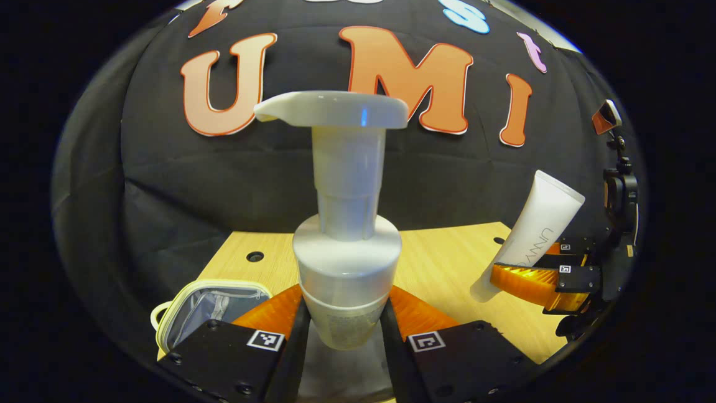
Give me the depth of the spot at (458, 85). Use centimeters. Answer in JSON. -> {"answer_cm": 41.5}
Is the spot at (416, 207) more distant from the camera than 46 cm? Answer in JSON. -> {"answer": true}
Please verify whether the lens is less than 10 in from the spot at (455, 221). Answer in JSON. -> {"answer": false}
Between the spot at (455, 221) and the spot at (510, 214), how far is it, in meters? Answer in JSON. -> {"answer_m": 0.326}
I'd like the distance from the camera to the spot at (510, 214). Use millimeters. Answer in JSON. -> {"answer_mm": 700}
